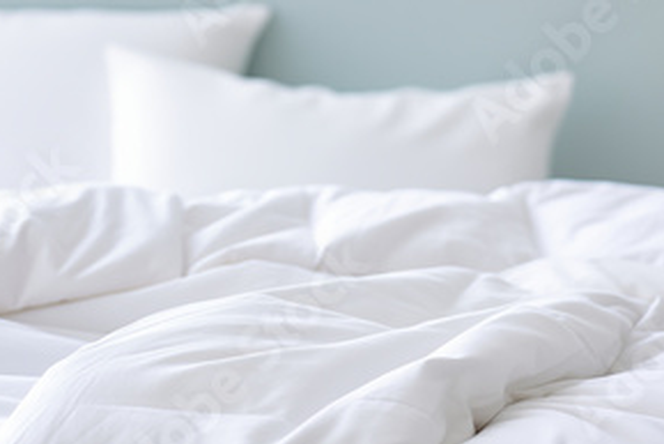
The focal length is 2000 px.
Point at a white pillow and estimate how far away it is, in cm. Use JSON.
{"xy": [325, 132], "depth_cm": 281.1}
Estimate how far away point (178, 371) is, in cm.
178.7
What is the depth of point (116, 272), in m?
2.16
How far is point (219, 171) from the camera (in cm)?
280.0
